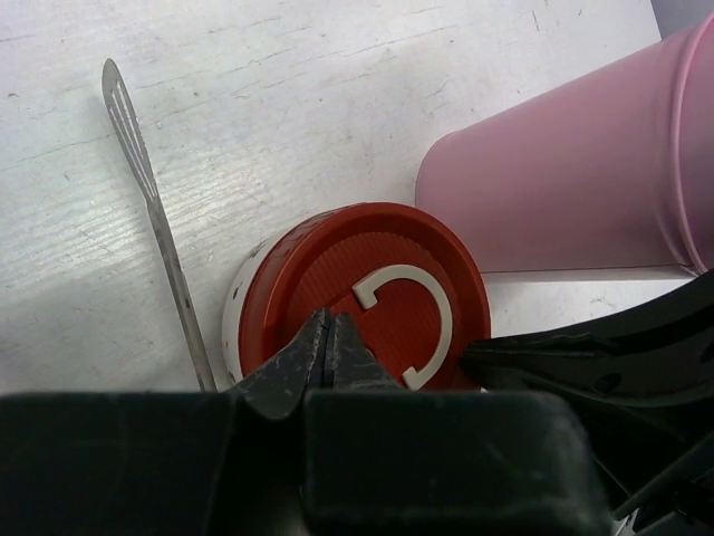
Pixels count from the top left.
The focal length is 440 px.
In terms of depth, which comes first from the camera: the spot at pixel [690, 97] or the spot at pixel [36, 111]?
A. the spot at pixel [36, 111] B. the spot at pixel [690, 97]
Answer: B
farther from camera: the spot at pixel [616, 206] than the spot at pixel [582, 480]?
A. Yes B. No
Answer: A
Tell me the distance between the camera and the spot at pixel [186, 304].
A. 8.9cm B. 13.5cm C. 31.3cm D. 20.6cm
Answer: D
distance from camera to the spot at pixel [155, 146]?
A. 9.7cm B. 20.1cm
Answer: B
